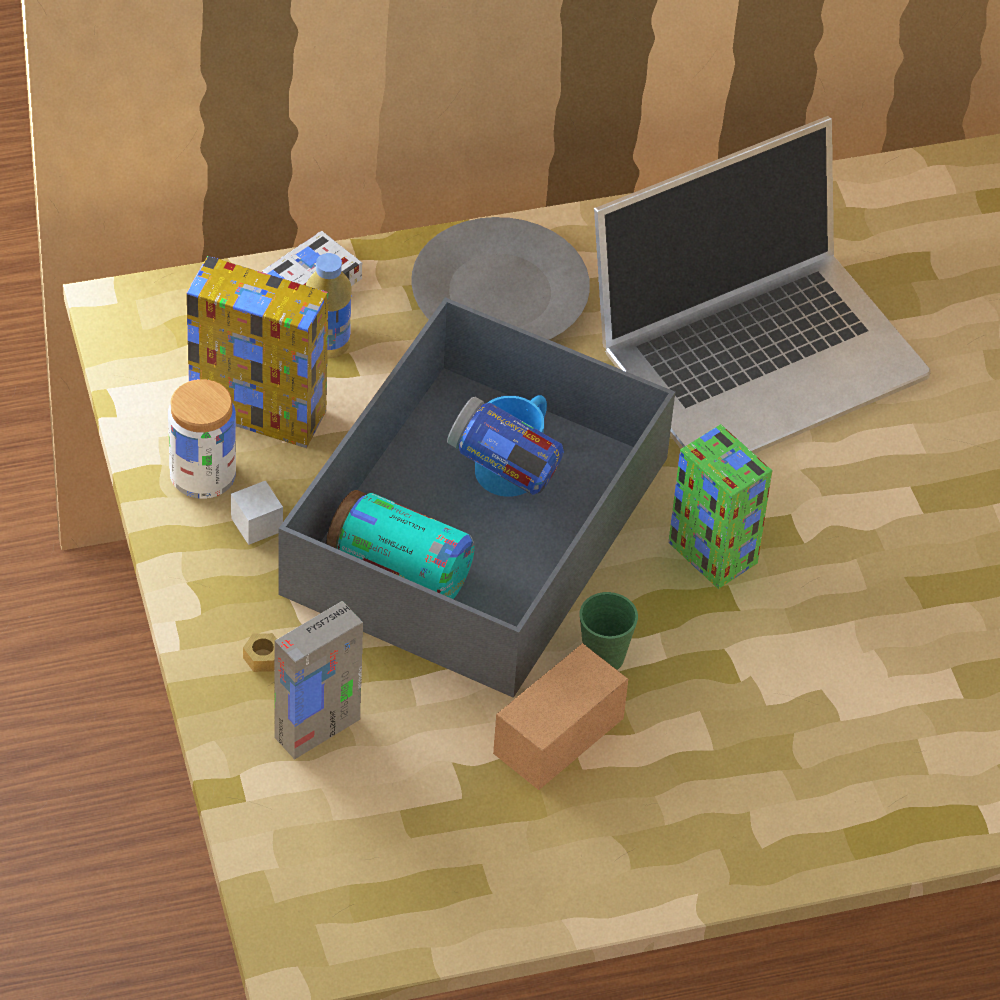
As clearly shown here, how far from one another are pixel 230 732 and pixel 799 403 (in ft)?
2.695

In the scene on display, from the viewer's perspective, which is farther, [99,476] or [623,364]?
[99,476]

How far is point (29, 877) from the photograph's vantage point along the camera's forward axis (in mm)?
4807

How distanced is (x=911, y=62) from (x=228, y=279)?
1030 millimetres

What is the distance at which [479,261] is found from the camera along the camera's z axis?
4641 mm

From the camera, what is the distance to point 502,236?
4.659 meters

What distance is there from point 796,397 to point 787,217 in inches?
9.17

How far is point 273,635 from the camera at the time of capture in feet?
13.912

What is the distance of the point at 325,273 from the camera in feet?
14.559

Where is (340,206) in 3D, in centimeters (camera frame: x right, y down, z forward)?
(-20.1, -37.0, 476.8)

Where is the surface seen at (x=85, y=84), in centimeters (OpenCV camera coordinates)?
(-49.2, -49.3, 449.0)

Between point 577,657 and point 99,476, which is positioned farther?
point 99,476

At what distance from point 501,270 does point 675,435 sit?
33.4cm

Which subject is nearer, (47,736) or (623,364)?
(623,364)

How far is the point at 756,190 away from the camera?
4.538 meters

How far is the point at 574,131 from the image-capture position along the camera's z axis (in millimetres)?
4775

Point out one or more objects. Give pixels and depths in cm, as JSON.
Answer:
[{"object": "jar", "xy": [506, 445], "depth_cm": 426.9}, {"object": "plate", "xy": [504, 274], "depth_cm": 463.0}]

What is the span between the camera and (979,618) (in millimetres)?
4329
